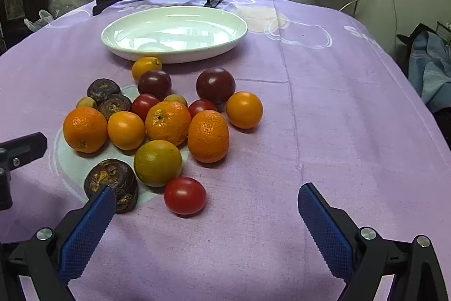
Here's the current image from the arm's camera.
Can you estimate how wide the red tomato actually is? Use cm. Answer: 3.1 cm.
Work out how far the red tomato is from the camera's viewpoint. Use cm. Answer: 15.5 cm.
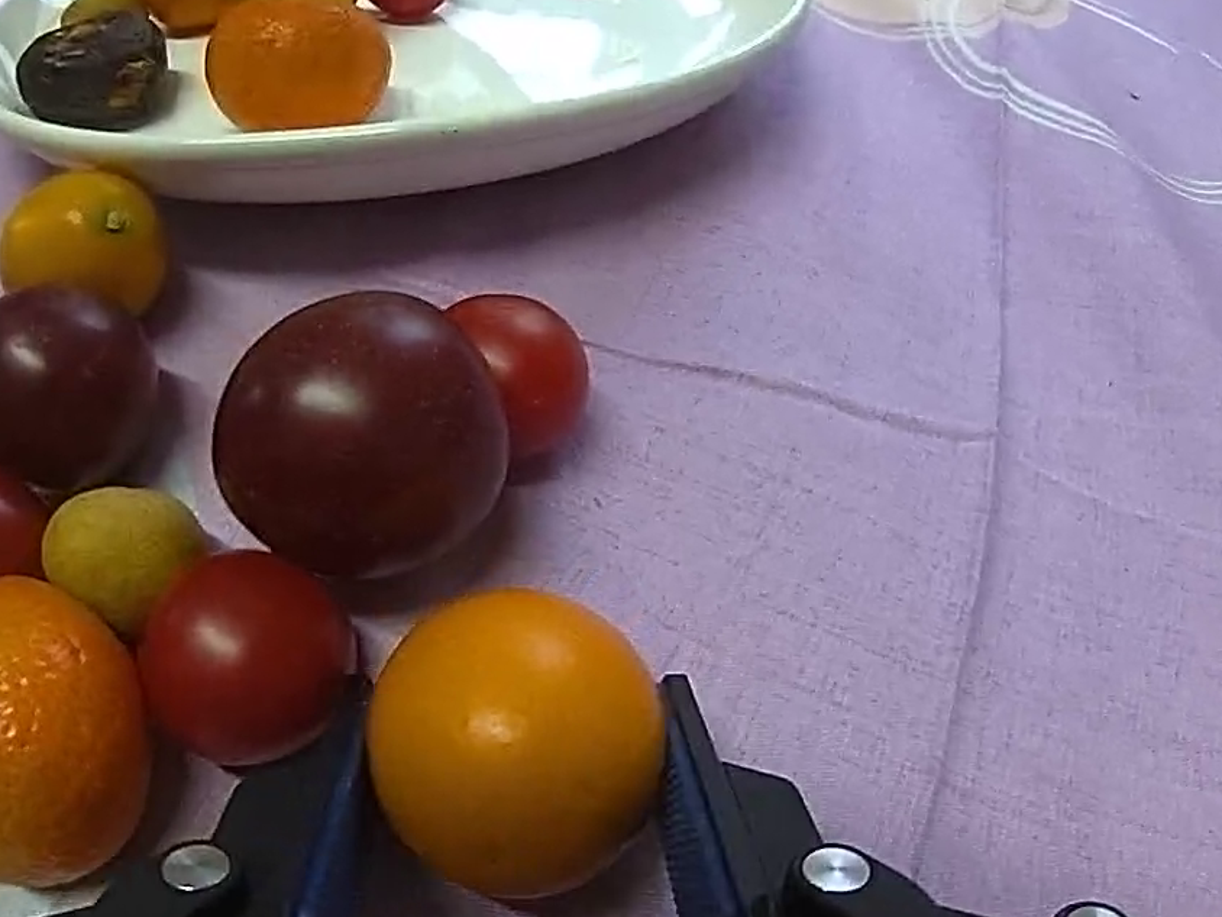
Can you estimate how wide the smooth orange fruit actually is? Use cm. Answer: 3.6 cm.
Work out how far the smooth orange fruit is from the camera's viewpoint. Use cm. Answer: 9.4 cm.
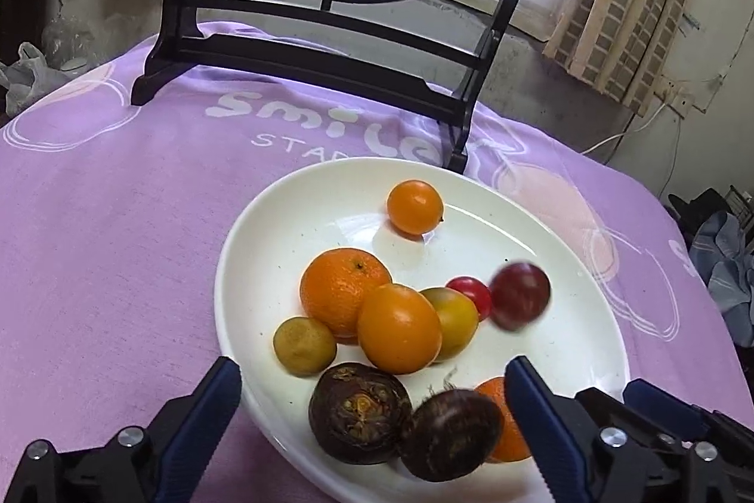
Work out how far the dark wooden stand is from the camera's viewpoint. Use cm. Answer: 35.4 cm.
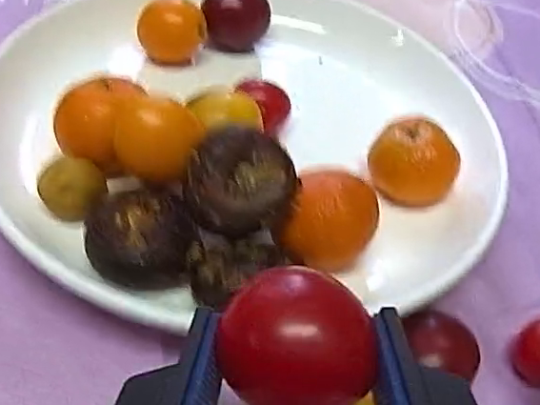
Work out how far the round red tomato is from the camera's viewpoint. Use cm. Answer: 10.4 cm.
